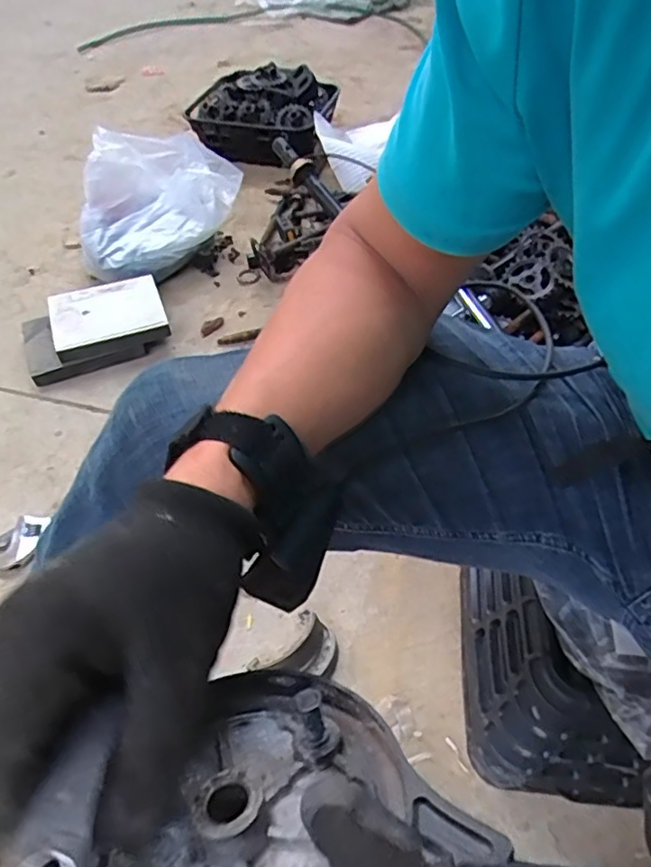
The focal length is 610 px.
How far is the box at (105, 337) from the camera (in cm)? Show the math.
Endpoints: (24, 350), (165, 308)
Physical size ≈ 25.5 cm
Apparent size = √((165 - 24)² + (350 - 308)²) = 147 px
Depth = focal length × physical size / apparent size = 610 × 25.5 / 147 = 105.8 cm
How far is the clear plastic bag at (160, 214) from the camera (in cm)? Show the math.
Endpoints: (83, 183), (242, 183)
Physical size ≈ 30.9 cm
Apparent size = 242 - 83 = 159 px
Depth = focal length × physical size / apparent size = 610 × 30.9 / 159 = 118.5 cm
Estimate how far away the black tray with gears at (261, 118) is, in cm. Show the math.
Endpoints: (184, 114), (333, 114)
Physical size ≈ 35.2 cm
Apparent size = 333 - 184 = 149 px
Depth = focal length × physical size / apparent size = 610 × 35.2 / 149 = 144.1 cm
